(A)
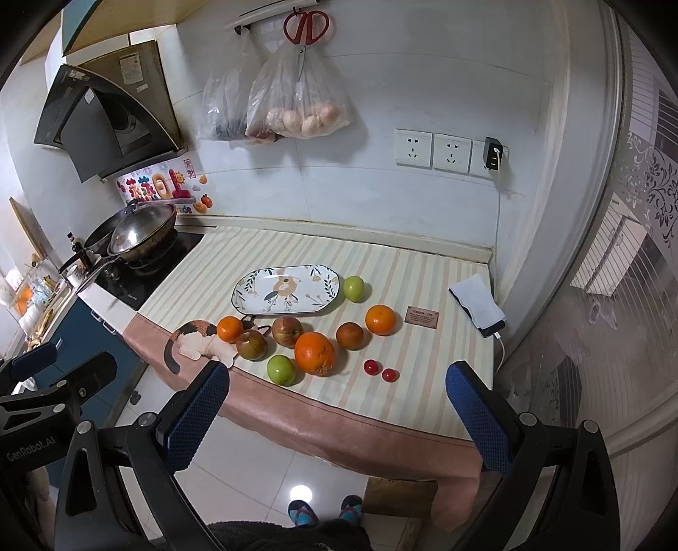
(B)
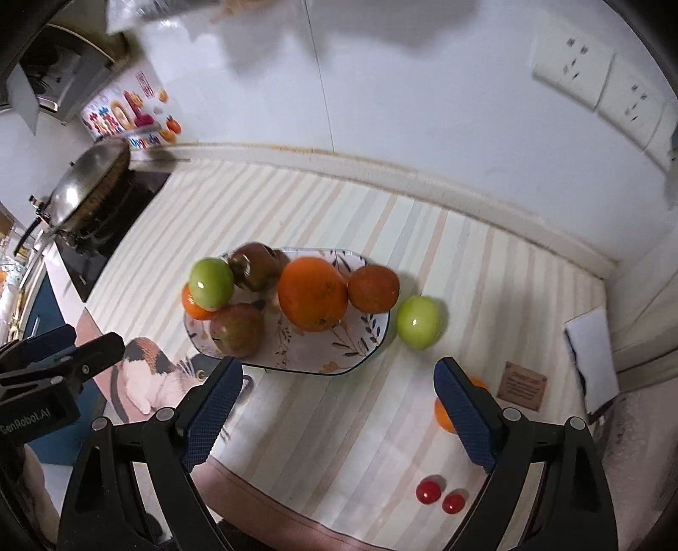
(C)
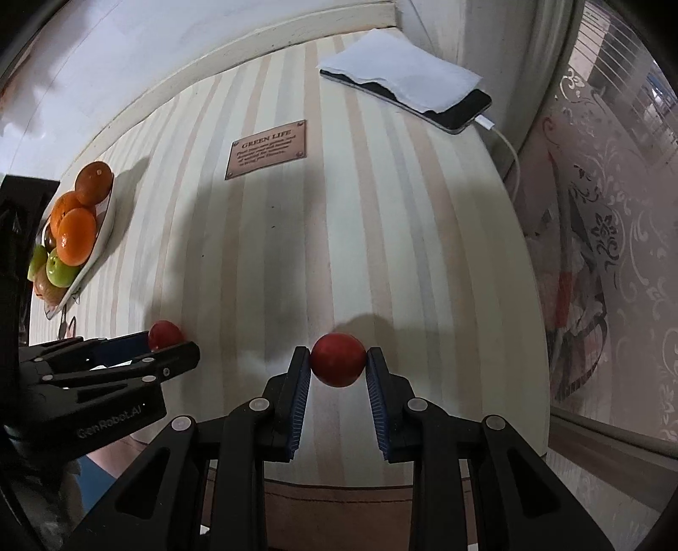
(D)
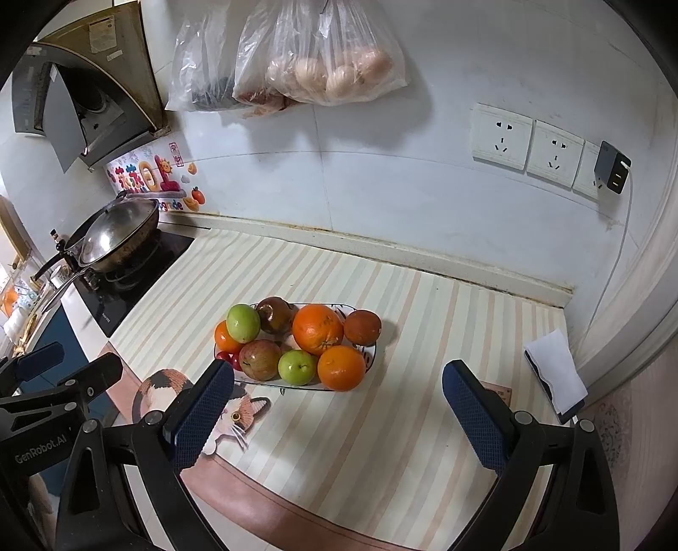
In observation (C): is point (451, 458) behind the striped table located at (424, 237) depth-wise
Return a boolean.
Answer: False
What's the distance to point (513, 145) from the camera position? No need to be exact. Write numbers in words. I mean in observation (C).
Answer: Twenty-seven centimetres.
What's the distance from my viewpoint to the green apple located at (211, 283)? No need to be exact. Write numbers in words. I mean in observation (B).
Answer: Twenty-six centimetres.
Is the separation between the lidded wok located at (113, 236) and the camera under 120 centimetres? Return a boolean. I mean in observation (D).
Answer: True
